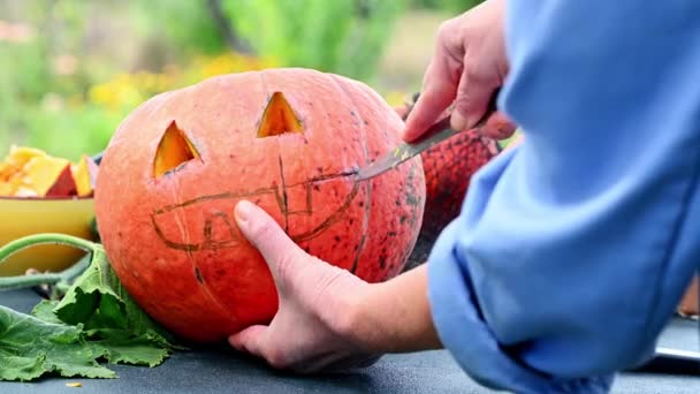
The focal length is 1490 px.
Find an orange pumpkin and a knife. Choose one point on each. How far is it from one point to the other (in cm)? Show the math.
Orange pumpkin: pixel (257, 166), depth: about 120.5 cm
Knife: pixel (416, 146), depth: about 118.3 cm
Offset across the image: about 12.9 cm
Depth offset = 120.5 - 118.3 = 2.2 cm
Distance = sqrt(offset across the image^2 + depth offset^2) = sqrt(12.9^2 + 2.2^2) = 13.1 cm
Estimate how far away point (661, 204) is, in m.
0.84
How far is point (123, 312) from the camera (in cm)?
126.7
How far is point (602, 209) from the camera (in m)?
0.84
